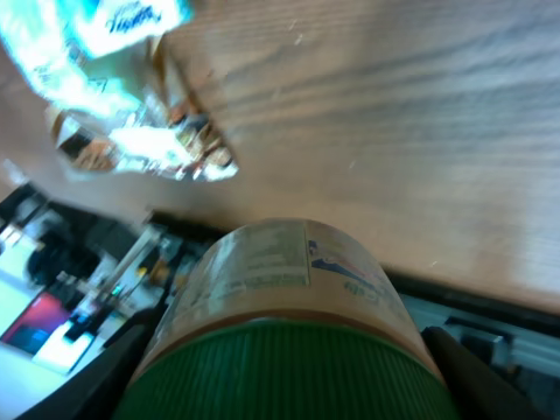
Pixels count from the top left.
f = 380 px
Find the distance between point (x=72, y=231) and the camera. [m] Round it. 3.43 meters
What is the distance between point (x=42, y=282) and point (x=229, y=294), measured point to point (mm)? 3850 millimeters
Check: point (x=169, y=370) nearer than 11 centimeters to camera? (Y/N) Y
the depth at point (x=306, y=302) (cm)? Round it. 7 centimeters
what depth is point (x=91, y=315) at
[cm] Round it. 284 centimeters
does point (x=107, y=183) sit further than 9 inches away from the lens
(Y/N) Y
